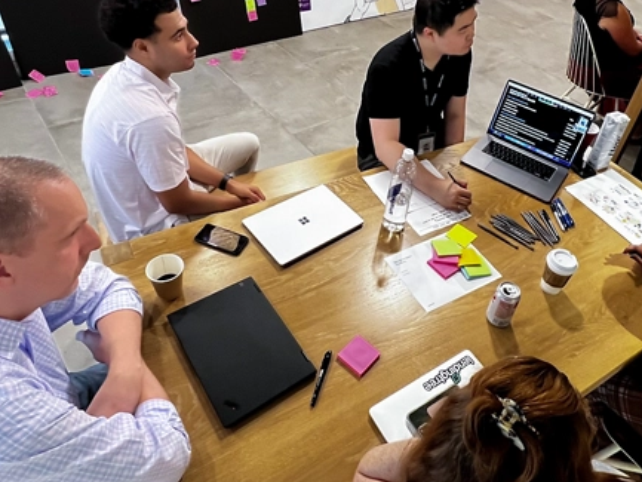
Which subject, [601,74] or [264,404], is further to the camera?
[601,74]

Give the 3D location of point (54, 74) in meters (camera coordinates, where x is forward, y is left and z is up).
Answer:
(3.94, 1.93, 1.19)

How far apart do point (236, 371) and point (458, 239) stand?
743 mm

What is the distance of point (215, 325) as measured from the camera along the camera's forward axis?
1222mm

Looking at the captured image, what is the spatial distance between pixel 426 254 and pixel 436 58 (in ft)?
2.90

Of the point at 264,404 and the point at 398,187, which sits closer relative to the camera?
the point at 264,404

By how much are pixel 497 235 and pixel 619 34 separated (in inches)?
87.1

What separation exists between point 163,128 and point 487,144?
3.62 ft

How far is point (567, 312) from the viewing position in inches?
51.7

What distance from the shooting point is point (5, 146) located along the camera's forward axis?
3267mm

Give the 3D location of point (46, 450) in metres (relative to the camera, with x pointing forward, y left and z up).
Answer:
(0.85, 0.45, -0.34)

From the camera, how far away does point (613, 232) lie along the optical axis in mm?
1546

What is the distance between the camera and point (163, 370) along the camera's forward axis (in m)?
1.16

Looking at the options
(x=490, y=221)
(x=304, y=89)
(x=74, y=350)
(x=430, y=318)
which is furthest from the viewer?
(x=304, y=89)

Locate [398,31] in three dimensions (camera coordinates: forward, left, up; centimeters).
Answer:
(475, -69, 184)

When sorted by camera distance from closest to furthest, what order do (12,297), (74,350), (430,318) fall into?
(12,297) < (430,318) < (74,350)

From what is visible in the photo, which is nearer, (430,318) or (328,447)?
(328,447)

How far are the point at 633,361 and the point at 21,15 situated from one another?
402cm

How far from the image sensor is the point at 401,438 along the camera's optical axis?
104 cm

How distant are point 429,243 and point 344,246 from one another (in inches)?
9.5

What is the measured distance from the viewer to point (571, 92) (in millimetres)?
3888

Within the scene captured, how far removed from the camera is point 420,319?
4.20 feet

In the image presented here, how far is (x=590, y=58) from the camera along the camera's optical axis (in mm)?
3168
